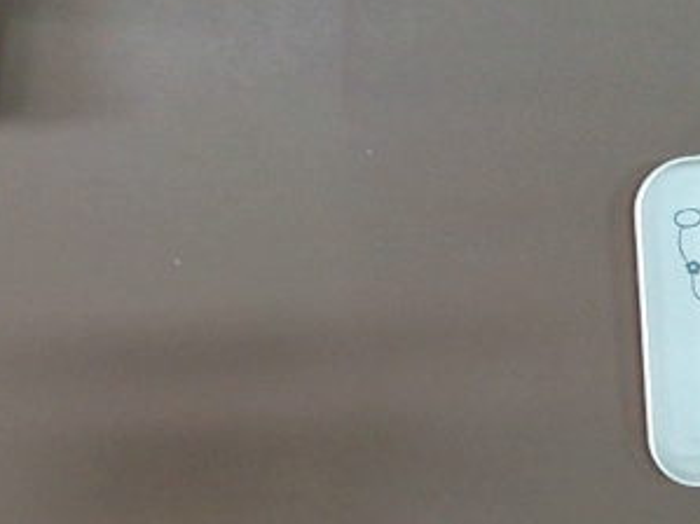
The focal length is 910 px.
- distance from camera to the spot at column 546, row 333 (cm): 62
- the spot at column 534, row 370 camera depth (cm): 62
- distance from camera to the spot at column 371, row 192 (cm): 59
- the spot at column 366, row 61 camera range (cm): 58
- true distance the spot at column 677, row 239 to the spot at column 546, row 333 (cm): 10
